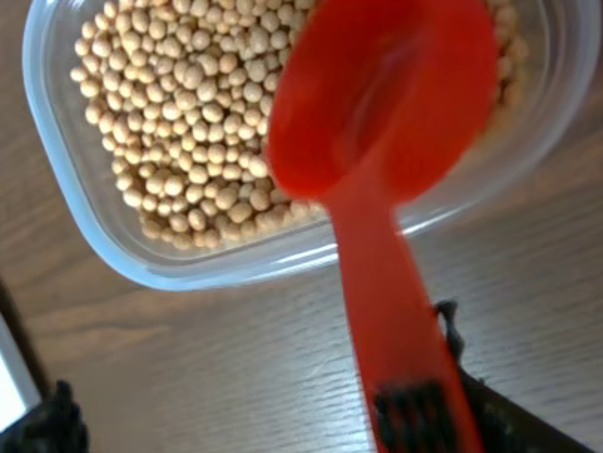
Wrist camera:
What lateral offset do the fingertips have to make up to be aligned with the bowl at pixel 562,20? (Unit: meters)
0.076 m right.

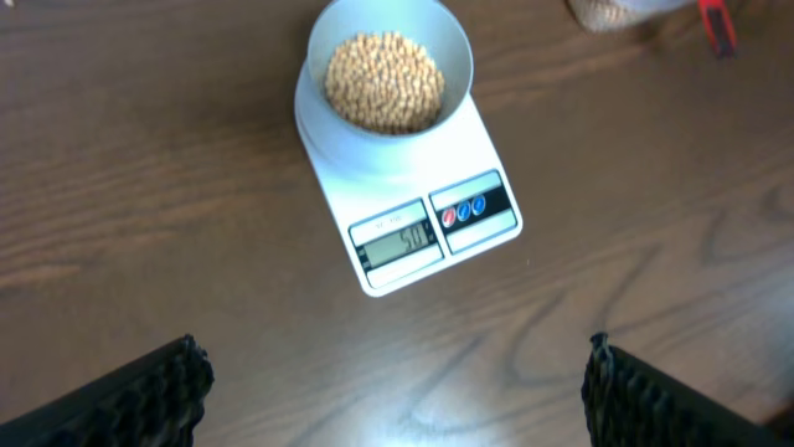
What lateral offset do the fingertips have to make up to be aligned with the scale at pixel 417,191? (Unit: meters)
0.014 m right.

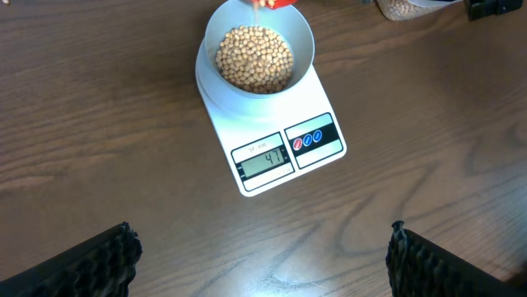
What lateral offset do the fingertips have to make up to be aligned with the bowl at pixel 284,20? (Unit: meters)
0.021 m right.

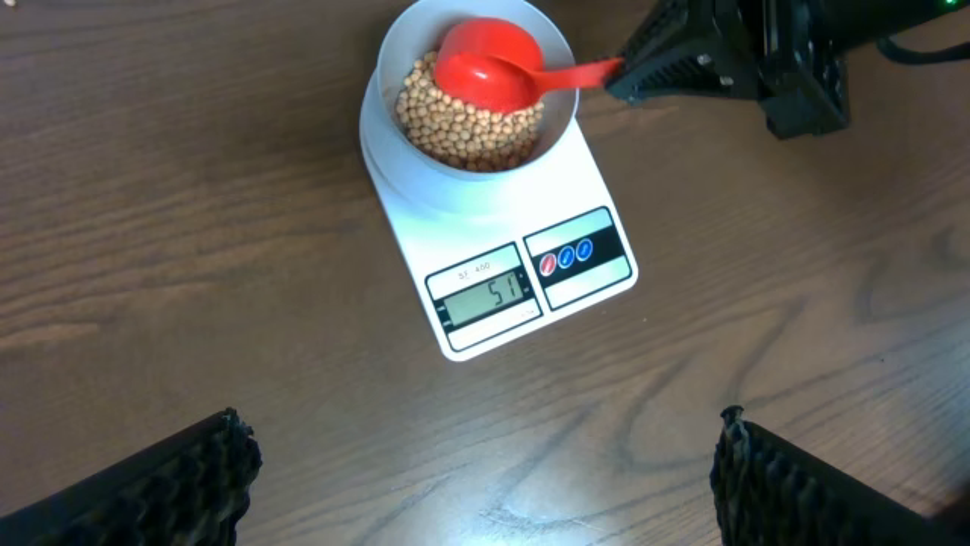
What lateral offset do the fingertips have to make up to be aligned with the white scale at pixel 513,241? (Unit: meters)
0.016 m right.

